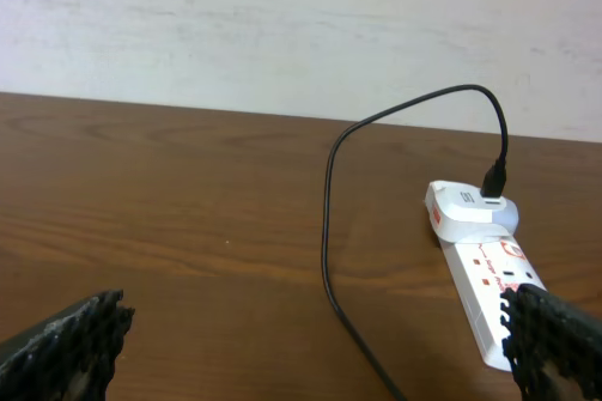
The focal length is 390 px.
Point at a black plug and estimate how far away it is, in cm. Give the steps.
Position in the image: (494, 180)
Edges: (489, 197), (500, 159)
Apparent size = √((500 − 489)² + (197 − 159)²) = 40 px
Actual size ≈ 3.4 cm
Depth = focal length × actual size / apparent size = 390 × 3.4 / 40 = 33.1 cm
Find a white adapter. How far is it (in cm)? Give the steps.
Position in the image: (473, 220)
Edges: (455, 282), (524, 256)
Apparent size = √((524 − 455)² + (282 − 256)²) = 74 px
Actual size ≈ 6.0 cm
Depth = focal length × actual size / apparent size = 390 × 6.0 / 74 = 31.6 cm
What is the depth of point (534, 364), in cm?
8.0
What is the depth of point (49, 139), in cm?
50.5
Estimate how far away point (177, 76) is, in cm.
59.3
